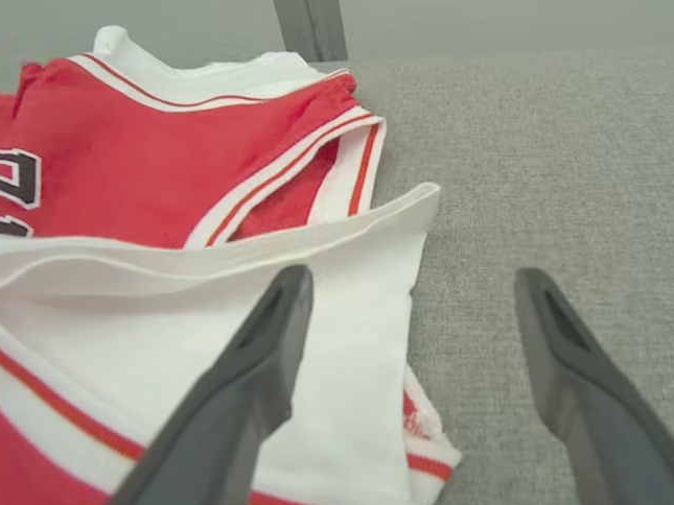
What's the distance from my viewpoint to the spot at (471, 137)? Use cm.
23.2 cm.

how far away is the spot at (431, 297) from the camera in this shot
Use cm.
16.4 cm.

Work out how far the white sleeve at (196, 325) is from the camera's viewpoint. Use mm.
155 mm.

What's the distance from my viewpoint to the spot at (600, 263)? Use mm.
164 mm.

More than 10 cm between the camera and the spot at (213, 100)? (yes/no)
Yes.

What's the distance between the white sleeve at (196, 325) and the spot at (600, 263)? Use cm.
12.9 cm.

